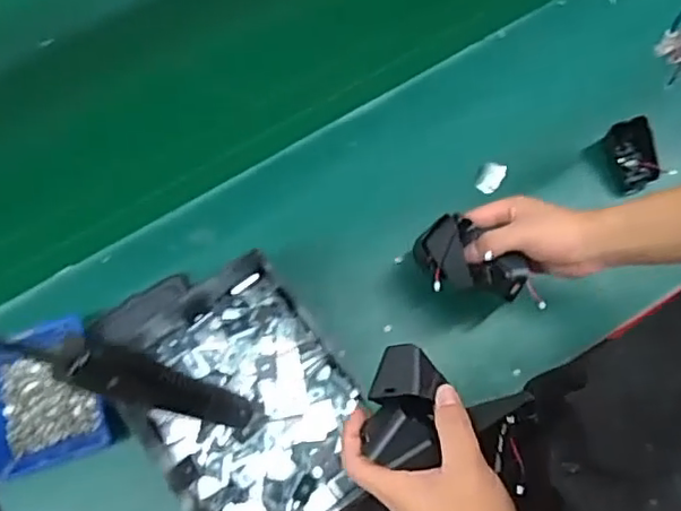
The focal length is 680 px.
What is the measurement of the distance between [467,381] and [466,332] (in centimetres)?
4.9

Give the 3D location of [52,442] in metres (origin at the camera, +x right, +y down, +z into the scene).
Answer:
(-0.273, 0.177, 0.643)

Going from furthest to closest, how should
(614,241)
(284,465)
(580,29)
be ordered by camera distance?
(580,29), (284,465), (614,241)

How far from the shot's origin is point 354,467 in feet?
1.510

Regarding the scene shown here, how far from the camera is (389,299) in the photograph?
70.1cm

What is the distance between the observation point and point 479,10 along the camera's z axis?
80.7 cm

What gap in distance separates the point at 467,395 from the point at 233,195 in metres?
0.318

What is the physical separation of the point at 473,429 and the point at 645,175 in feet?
1.374

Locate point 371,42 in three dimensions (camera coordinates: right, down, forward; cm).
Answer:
(3.7, -25.1, 80.0)

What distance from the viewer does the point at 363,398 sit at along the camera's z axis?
0.656 metres

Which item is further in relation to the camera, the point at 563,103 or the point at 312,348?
the point at 563,103

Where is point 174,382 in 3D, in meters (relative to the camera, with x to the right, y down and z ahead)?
(-0.129, 0.099, 0.530)

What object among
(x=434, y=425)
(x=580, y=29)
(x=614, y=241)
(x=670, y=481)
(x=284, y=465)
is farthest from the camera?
(x=580, y=29)

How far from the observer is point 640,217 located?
552 millimetres

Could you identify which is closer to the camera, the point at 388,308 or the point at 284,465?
the point at 284,465

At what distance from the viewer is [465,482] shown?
438mm

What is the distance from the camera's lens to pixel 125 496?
0.639m

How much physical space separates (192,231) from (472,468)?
403mm

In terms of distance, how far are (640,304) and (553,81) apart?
0.922ft

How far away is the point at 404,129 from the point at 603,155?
0.218 meters

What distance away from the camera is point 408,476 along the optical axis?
44.7 cm

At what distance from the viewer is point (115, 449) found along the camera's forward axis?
64.4cm

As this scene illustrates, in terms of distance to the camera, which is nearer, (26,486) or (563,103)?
(26,486)
